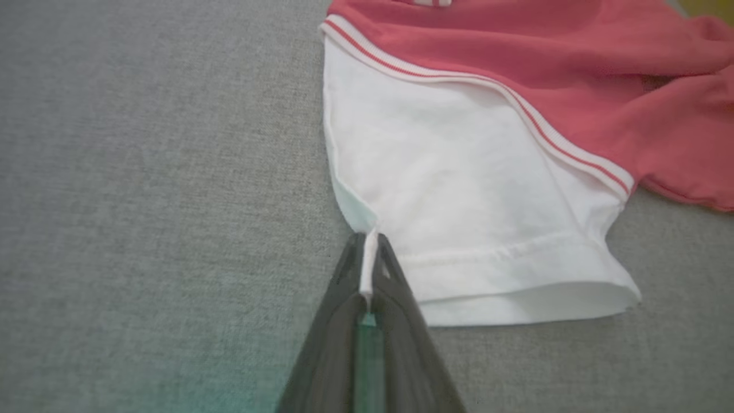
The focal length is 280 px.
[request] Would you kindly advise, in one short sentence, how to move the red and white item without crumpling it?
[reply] Hold it gently by its edge and move it slowly so that it stays flat.
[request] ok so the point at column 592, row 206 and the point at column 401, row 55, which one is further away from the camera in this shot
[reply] The point at column 401, row 55.
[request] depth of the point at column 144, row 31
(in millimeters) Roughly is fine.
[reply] Around 131 mm.
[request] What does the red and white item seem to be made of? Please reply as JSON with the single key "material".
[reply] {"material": "fabric"}
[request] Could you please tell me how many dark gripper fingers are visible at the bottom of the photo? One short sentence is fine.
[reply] There are two dark gripper fingers visible.
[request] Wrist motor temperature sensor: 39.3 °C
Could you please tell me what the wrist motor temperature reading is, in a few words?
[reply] It is 39.3 °C.
